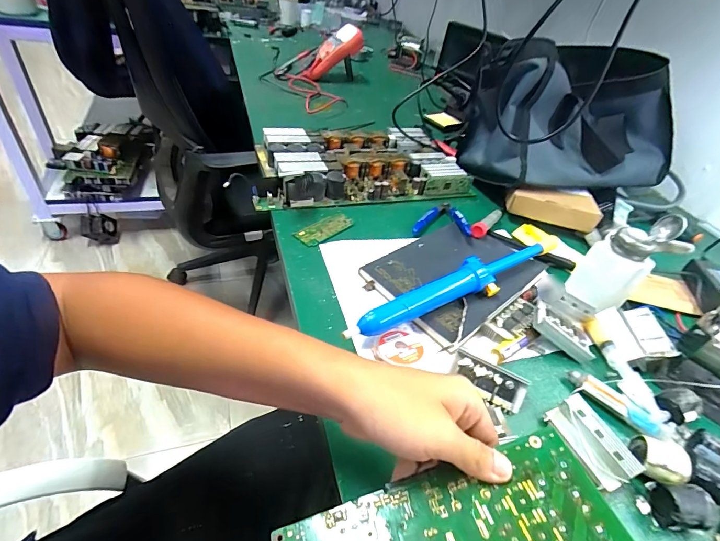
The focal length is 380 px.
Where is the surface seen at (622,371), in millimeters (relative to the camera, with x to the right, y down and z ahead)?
(274, 105, 391)

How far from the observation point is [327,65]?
0.997 metres

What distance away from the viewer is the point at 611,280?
17.38 inches

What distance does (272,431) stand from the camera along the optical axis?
1.679 ft

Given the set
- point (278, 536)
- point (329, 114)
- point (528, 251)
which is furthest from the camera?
point (329, 114)

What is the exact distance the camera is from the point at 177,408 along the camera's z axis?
42.17 inches

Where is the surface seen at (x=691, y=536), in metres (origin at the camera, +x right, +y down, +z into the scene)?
(0.257, 0.205, 0.290)

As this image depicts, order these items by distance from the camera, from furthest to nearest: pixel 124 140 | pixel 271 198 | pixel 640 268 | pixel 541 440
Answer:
1. pixel 124 140
2. pixel 271 198
3. pixel 640 268
4. pixel 541 440

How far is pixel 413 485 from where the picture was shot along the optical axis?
239 millimetres

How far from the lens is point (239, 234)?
101.5cm

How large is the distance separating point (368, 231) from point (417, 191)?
0.478 feet

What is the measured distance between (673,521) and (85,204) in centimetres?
182.2

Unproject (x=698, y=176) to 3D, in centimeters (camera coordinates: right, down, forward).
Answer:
(63.3, -17.6, 70.1)

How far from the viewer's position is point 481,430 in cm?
25.2

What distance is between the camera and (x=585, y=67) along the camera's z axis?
730mm

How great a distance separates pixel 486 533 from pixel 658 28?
759 millimetres

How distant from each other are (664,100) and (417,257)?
514mm

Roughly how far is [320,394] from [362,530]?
0.082m

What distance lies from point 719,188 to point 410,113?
2.084 ft

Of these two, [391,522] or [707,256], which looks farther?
[707,256]

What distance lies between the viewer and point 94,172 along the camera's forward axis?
1.387 meters

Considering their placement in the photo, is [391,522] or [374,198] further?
[374,198]

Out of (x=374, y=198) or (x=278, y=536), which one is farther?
(x=374, y=198)
